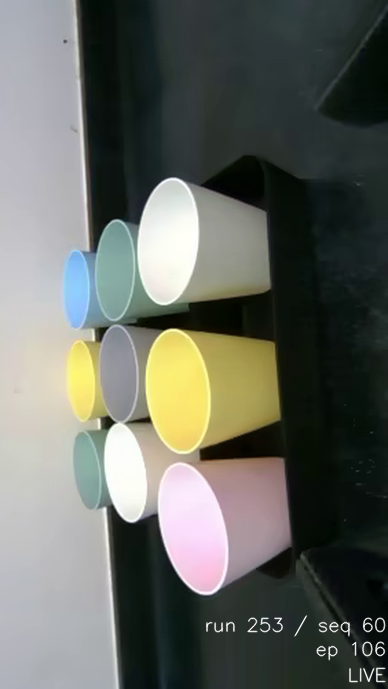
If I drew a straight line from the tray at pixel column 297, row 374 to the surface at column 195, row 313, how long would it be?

Approximately 95 millimetres

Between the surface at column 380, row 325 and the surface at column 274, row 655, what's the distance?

Approximately 262 millimetres

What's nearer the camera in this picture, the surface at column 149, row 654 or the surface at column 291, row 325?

The surface at column 291, row 325

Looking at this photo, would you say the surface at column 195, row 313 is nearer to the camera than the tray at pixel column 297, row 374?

No

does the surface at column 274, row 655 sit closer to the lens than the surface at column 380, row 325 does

No

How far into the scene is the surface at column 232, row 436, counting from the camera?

Approximately 263 millimetres

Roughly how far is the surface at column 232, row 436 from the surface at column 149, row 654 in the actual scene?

Approximately 362 millimetres

